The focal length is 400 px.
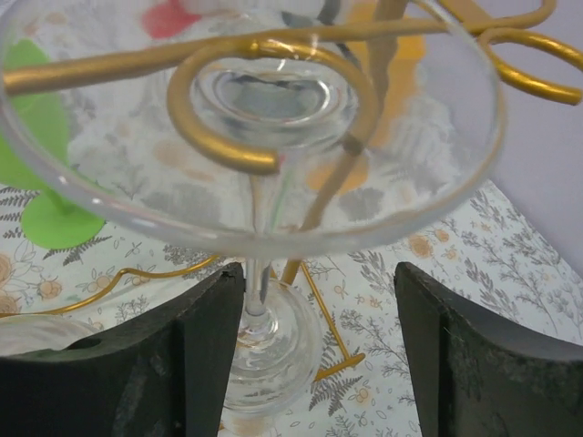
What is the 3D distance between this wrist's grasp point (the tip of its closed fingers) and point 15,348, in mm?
311

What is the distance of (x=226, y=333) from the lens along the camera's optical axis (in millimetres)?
123

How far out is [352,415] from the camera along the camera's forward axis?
1.169 feet

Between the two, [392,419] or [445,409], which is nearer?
[445,409]

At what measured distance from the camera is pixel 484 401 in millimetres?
66

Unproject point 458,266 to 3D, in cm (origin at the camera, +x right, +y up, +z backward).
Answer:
(20.4, -5.8, -46.5)

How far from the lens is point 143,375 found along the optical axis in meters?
0.069

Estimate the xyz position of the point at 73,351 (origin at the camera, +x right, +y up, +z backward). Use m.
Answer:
(-0.037, -0.023, -0.070)

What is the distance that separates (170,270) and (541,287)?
1.443 feet

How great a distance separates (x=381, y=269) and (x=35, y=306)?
13.40 inches

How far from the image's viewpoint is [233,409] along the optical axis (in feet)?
1.124

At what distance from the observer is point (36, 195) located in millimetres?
421

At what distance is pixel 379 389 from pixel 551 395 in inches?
14.12

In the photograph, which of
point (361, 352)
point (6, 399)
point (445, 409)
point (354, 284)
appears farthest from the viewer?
point (354, 284)

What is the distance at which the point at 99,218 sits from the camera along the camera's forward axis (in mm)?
417

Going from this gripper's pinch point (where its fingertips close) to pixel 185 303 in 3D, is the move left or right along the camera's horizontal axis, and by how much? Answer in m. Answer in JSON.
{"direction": "left", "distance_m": 0.038}

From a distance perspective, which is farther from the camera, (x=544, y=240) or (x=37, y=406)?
(x=544, y=240)

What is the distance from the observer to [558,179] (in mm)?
475

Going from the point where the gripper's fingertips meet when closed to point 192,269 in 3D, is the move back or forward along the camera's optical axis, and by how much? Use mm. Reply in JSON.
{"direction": "forward", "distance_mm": 257}

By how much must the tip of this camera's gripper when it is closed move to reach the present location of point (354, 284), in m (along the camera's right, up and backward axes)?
(0.060, -0.053, -0.280)

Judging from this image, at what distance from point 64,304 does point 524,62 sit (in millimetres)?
565

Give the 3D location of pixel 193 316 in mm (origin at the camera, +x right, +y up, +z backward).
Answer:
(-23, -23, -95)

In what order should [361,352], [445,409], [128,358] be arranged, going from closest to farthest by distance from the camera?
1. [128,358]
2. [445,409]
3. [361,352]

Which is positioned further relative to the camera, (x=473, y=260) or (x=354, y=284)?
(x=473, y=260)

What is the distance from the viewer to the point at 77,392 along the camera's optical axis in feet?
0.175

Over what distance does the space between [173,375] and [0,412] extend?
4.0 centimetres

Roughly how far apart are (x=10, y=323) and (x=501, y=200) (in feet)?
1.897
